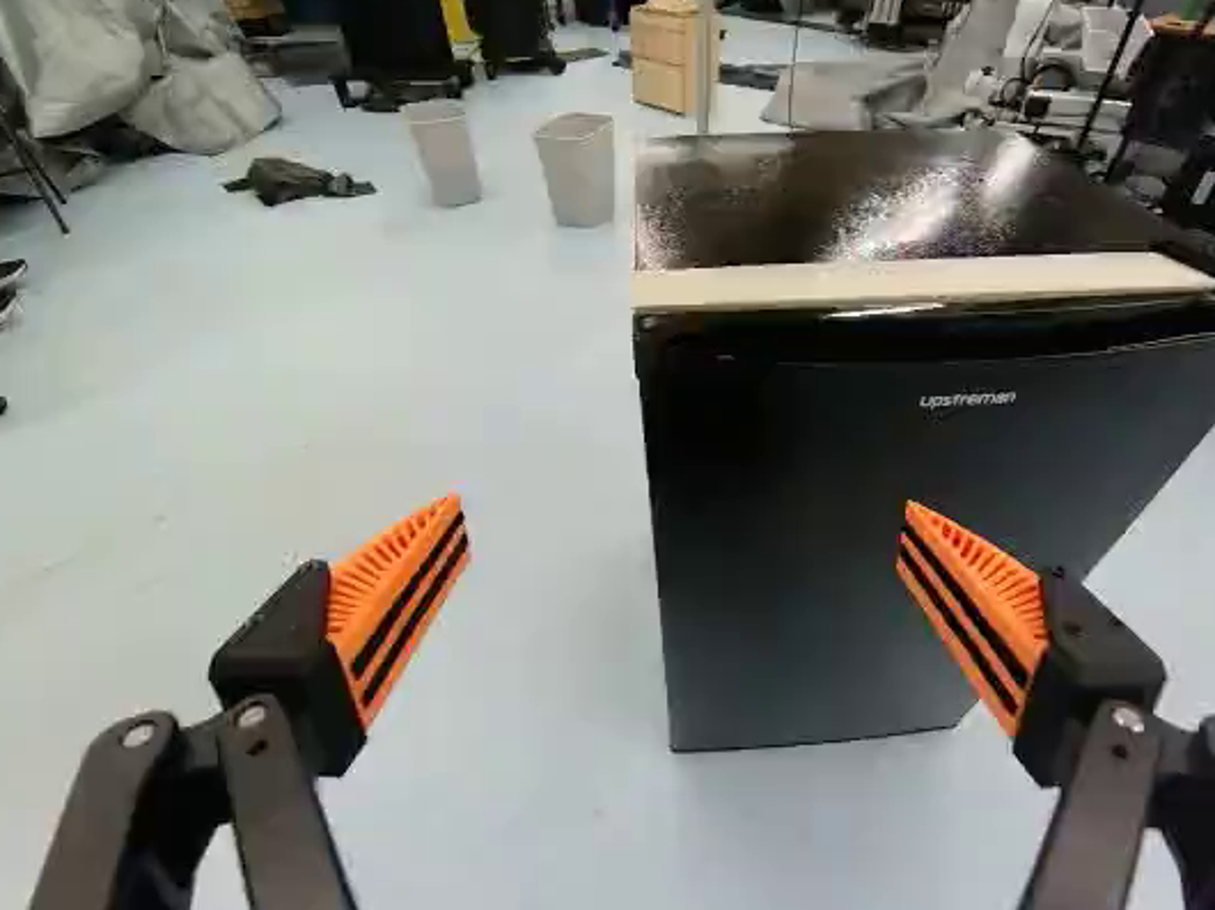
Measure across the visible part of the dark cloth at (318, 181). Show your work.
True size: about 68.1 cm
Endpoints: (228, 181), (370, 181)
Apparent size = 370 - 228 = 142 px
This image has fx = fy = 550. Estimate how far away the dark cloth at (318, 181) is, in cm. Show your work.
Distance = focal length * true size / apparent size = 550 * 68.1 / 142 = 263.8 cm
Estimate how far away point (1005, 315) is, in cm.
37.3
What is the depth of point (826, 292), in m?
0.384
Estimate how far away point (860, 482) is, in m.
0.452
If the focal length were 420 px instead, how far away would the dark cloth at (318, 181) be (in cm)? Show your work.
Distance = focal length * true size / apparent size = 420 * 68.1 / 142 = 201.4 cm
